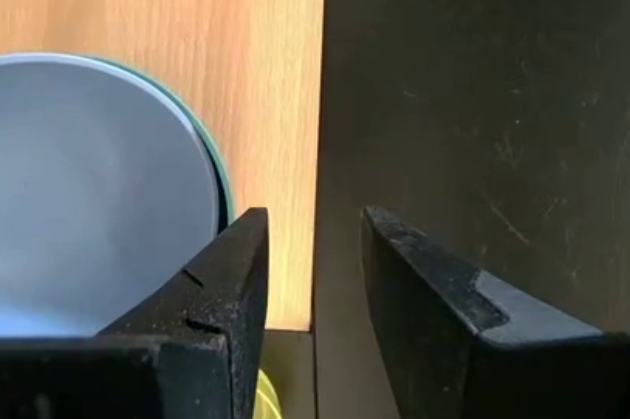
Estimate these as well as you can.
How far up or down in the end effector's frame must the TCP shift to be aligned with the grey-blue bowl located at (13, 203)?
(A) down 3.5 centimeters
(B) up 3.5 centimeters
(A) down 3.5 centimeters
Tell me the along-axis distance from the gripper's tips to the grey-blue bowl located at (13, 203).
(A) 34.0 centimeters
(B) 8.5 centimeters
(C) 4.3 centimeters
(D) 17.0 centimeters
(B) 8.5 centimeters
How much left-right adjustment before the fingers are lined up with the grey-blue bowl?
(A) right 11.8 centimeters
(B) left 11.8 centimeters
(B) left 11.8 centimeters
